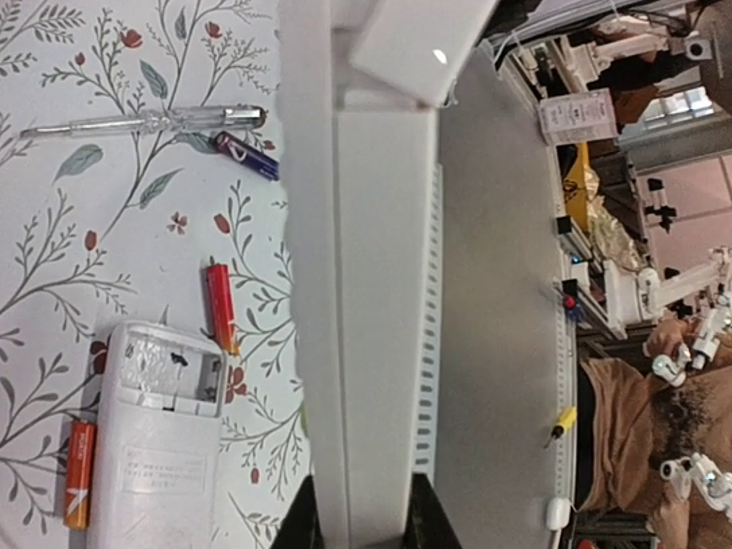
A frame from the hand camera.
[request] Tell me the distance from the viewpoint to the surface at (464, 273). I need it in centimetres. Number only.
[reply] 41.5
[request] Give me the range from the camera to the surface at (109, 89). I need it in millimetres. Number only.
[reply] 180
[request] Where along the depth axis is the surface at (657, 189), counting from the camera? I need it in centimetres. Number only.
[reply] 307.0
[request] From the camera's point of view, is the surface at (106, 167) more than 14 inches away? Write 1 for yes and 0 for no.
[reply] 0
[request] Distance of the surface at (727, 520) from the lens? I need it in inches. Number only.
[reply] 24.4
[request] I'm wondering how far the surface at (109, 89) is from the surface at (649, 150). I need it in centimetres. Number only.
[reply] 425.5
